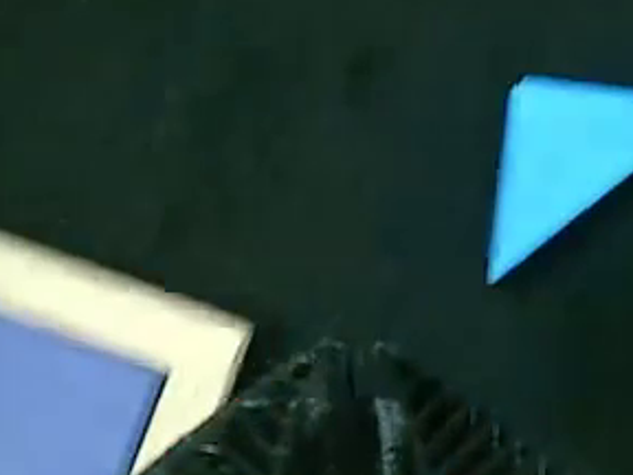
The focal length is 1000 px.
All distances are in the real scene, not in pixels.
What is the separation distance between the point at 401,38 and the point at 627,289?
61mm

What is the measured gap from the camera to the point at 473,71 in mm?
177

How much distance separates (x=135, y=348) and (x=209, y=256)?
2.0cm

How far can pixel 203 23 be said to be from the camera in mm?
182

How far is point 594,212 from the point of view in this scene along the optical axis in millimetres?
174

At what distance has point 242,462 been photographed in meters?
0.108

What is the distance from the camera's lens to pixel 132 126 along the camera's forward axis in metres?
0.182

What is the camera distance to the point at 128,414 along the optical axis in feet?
0.580

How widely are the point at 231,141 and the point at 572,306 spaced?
0.067 m

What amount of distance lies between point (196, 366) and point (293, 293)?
0.068 ft

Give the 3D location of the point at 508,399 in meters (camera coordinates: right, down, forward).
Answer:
(0.034, 0.029, 0.174)

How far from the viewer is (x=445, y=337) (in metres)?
0.175

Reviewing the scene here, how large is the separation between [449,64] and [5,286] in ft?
0.284

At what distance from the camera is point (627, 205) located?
17.4 centimetres

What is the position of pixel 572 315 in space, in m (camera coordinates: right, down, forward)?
(0.045, 0.014, 0.173)

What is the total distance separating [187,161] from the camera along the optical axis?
7.12 inches

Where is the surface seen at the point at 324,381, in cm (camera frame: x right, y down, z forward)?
(0.1, 1.8, 12.3)

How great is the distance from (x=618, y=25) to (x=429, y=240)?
0.170 feet
